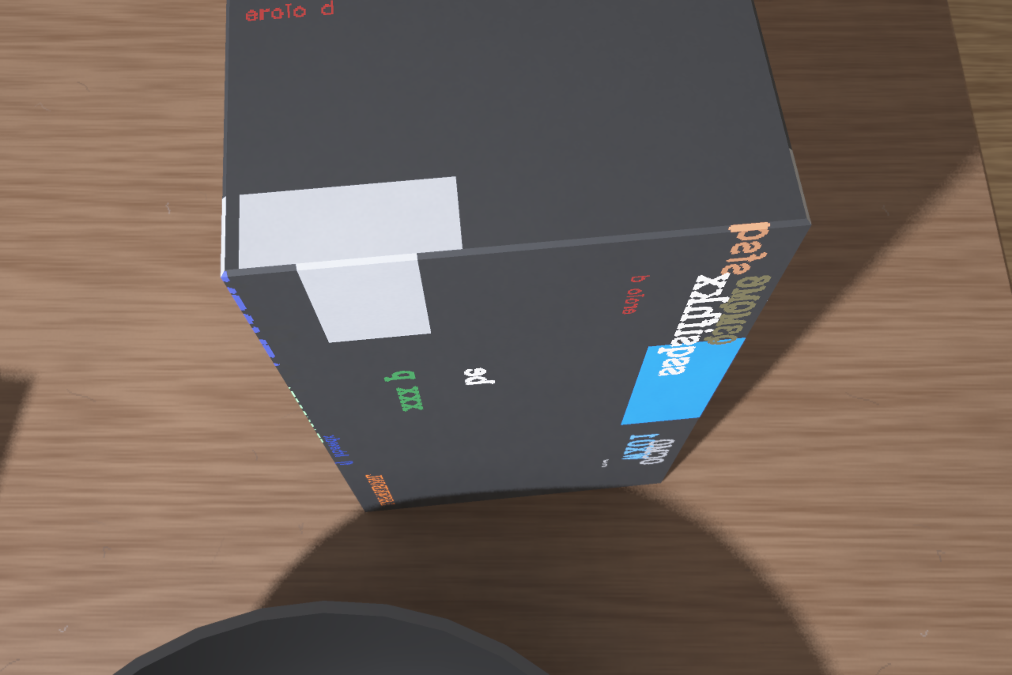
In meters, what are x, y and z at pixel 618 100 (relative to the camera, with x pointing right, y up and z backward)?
(0.019, 0.040, -0.162)

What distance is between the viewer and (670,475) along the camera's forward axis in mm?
306

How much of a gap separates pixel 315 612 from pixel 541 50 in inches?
5.95

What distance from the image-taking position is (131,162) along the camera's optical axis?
13.92 inches

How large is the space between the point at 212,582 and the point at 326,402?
118mm

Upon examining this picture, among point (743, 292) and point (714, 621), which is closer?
point (743, 292)

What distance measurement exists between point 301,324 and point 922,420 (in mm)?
227

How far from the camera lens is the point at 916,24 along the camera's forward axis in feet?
1.240

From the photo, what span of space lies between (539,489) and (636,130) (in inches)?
6.30

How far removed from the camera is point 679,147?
15.8 cm

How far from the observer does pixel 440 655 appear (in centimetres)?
24.9

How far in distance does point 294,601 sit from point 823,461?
0.567 ft

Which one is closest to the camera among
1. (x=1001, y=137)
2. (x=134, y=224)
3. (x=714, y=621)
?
(x=714, y=621)

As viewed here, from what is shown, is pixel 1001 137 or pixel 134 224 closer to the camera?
pixel 134 224

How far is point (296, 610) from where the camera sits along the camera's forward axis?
241 millimetres

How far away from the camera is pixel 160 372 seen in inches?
12.63

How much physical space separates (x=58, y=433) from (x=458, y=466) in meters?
0.142

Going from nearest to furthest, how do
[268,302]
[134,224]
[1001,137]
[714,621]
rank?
1. [268,302]
2. [714,621]
3. [134,224]
4. [1001,137]

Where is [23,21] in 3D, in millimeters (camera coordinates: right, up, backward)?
(-192, 126, -380)

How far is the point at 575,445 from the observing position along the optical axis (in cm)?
25.6

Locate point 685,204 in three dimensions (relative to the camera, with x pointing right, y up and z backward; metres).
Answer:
(0.029, 0.022, -0.154)

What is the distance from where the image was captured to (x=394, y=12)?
17.0 centimetres
